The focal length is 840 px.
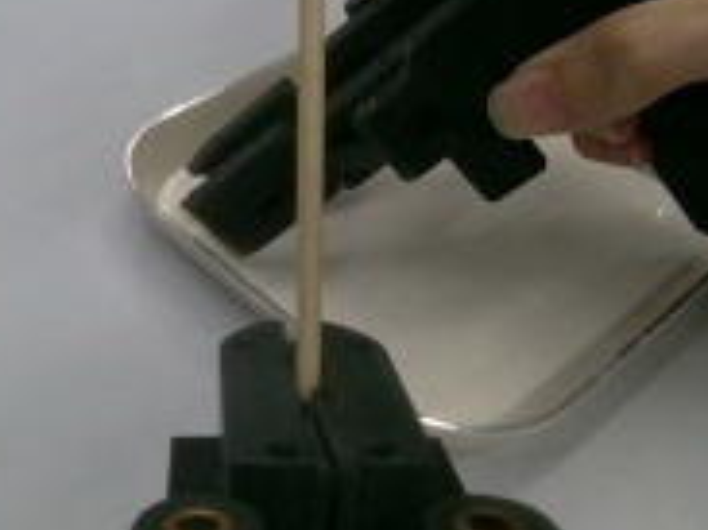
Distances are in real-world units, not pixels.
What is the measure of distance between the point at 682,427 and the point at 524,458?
4.3 cm

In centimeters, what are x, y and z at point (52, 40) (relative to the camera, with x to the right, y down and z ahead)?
(-12.0, -9.0, 32.9)

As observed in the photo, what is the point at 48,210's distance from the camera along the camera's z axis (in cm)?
25.7

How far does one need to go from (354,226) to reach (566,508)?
0.10 metres

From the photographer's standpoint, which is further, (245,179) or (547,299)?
(547,299)

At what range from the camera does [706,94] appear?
8.64 inches

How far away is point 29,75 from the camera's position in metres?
0.31

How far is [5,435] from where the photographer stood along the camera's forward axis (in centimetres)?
19.7

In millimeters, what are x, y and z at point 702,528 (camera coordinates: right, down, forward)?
(79, 61, 204)

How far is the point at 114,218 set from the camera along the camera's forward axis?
0.846 ft

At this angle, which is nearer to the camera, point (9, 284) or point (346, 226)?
point (9, 284)

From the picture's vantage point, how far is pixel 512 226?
0.27 metres

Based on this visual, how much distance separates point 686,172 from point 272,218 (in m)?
0.10

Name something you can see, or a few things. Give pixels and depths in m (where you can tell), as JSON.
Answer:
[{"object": "thin wooden skewer", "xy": [311, 114], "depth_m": 0.097}, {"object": "tray", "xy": [628, 326]}]

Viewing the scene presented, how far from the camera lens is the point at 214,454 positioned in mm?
87

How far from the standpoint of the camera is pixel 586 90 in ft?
0.62

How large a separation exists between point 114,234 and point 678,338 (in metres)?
0.17

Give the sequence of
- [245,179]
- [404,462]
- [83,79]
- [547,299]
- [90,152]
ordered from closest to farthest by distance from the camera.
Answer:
[404,462]
[245,179]
[547,299]
[90,152]
[83,79]
